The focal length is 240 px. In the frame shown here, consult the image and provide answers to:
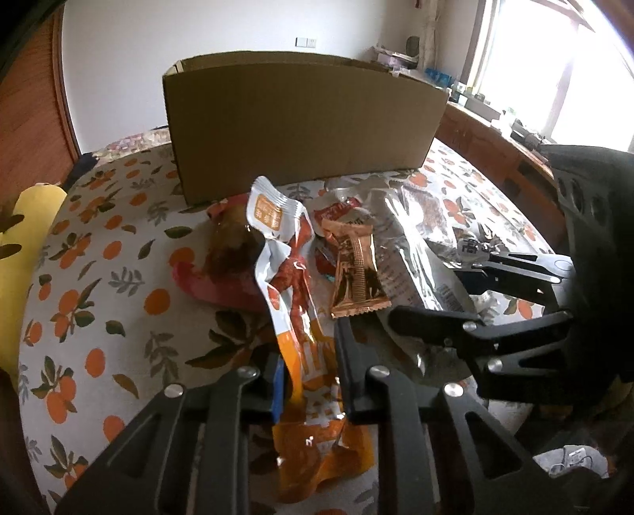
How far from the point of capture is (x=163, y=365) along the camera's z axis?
0.375 feet

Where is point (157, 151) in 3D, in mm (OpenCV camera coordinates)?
(-227, -161, 268)

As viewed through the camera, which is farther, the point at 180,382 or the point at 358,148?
the point at 358,148

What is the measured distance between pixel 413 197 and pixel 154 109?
79.61 inches

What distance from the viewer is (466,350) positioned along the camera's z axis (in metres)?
0.093

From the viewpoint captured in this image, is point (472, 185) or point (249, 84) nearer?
point (249, 84)

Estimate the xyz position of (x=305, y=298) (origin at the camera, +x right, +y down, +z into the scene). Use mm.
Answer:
(-5, 18, 124)

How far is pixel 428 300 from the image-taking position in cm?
13.5

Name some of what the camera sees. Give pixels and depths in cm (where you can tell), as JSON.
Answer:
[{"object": "orange-print tablecloth", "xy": [99, 277]}, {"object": "small brown bar wrapper", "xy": [357, 273], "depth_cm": 14.3}, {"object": "long orange-and-white snack packet", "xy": [295, 285], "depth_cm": 12.3}, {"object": "pink packet", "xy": [214, 281], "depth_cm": 13.2}, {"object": "cardboard box", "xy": [301, 123], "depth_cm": 18.4}]

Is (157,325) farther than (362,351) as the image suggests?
Yes

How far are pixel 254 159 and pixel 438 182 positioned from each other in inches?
9.75

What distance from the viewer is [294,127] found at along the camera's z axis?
18.4 cm

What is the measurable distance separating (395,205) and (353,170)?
0.109 metres

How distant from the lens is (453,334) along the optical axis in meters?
0.104

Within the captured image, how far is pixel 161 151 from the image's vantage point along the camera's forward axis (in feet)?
0.885

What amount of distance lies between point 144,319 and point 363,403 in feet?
0.471

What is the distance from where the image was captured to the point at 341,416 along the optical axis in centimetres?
9.6

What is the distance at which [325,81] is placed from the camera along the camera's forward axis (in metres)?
0.157
